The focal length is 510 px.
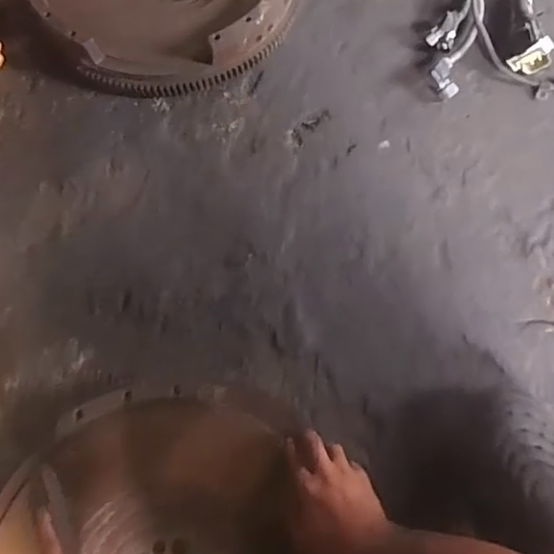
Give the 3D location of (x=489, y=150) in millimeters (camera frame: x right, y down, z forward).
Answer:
(356, -212, 813)

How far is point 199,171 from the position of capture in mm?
821

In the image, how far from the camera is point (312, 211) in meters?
0.806

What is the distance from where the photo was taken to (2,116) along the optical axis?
84.3 centimetres

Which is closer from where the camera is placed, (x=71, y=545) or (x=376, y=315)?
(x=71, y=545)

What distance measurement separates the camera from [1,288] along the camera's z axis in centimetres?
83.4

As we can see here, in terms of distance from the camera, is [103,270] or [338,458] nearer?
[338,458]

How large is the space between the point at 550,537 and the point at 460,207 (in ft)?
1.435

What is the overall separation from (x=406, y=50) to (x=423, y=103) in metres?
0.108

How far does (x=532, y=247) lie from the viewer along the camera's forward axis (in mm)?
790

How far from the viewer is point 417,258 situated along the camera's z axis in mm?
782

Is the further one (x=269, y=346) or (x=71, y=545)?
(x=269, y=346)

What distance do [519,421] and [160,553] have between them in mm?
486

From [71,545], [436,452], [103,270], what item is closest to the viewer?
[71,545]

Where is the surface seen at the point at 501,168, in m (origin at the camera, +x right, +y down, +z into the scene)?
(0.370, -0.181, 0.805)

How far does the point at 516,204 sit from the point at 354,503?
0.504 meters

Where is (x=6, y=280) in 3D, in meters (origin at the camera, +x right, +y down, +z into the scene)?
(-0.424, -0.002, 0.832)

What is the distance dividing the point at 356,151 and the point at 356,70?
0.527 feet

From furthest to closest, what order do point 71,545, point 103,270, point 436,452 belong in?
1. point 103,270
2. point 436,452
3. point 71,545

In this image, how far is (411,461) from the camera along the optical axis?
0.736 metres

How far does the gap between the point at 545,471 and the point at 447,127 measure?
515mm

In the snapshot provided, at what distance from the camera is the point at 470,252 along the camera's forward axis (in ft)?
2.559

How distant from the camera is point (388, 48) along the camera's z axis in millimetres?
851
